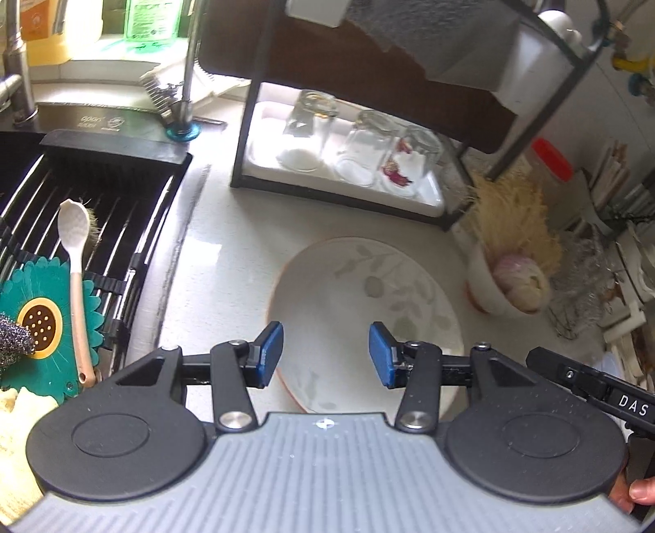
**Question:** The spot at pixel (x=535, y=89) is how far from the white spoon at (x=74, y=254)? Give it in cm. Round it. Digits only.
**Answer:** 53

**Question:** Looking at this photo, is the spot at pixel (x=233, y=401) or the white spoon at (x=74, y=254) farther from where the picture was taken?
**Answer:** white spoon at (x=74, y=254)

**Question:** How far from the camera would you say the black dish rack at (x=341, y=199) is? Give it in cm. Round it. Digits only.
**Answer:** 35

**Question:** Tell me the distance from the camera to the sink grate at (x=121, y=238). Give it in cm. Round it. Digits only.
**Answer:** 31

